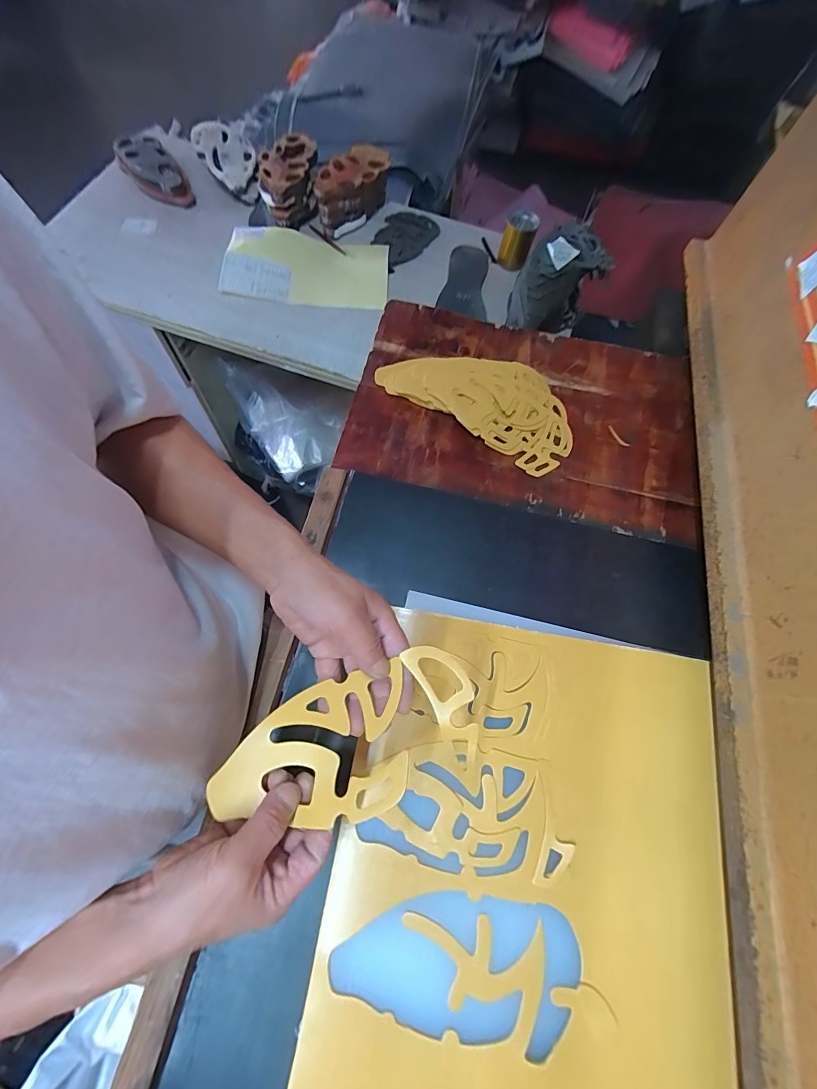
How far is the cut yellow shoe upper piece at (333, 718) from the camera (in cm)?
33.0
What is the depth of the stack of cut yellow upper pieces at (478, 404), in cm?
62.9
